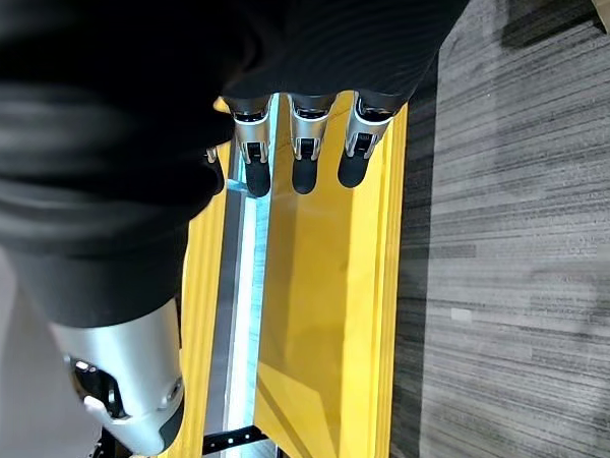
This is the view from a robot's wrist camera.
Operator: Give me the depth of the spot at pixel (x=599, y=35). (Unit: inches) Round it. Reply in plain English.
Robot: The spot at pixel (x=599, y=35) has a depth from the camera of 16 inches.
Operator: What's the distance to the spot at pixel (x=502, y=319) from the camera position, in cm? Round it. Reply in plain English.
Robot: The z-distance from the camera to the spot at pixel (x=502, y=319) is 46 centimetres.
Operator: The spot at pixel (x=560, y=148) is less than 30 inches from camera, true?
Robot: yes
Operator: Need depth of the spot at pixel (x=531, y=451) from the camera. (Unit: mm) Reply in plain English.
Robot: Looking through the camera, the spot at pixel (x=531, y=451) is about 416 millimetres away.
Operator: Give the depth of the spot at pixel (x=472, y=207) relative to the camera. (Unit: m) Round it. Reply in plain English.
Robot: The spot at pixel (x=472, y=207) has a depth from the camera of 0.51 metres.
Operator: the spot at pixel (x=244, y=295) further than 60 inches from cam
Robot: no
